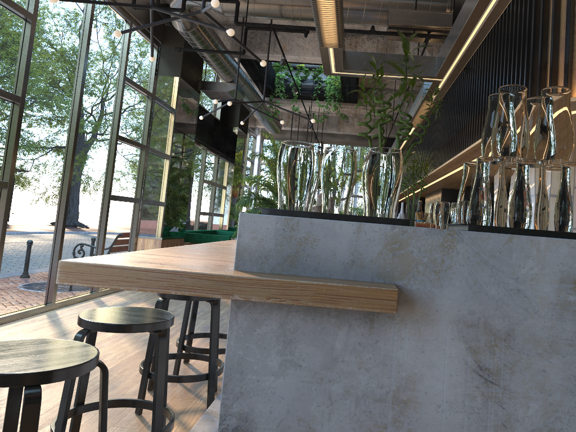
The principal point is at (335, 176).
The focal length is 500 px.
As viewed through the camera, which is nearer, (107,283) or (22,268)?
(107,283)

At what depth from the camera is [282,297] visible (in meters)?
1.18

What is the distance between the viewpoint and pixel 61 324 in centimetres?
488

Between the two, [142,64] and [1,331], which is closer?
[1,331]

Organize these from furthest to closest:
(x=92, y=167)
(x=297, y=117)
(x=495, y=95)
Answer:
1. (x=297, y=117)
2. (x=92, y=167)
3. (x=495, y=95)

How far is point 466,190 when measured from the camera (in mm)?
1485

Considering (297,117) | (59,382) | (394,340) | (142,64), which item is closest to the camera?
(394,340)

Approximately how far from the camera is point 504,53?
4106 millimetres

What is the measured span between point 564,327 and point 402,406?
0.46 m

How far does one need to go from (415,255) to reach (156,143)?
709 cm

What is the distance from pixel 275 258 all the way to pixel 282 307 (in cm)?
13

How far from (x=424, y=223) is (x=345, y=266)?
2.90 m

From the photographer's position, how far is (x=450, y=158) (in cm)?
605

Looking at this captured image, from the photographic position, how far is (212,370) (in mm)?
3008

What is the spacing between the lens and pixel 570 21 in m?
3.08

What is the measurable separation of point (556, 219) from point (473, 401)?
1.74ft

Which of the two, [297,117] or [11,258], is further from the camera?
[297,117]

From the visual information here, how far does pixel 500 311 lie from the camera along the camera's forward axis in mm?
1276

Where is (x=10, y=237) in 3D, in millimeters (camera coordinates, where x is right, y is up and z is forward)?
(-3146, -591, 4833)

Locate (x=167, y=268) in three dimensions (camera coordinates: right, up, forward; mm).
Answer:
(-413, -226, 1228)

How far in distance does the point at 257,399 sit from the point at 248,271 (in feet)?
1.06

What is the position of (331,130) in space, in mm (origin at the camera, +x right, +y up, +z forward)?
(-125, 1369, 15102)

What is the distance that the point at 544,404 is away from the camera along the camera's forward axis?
1250mm
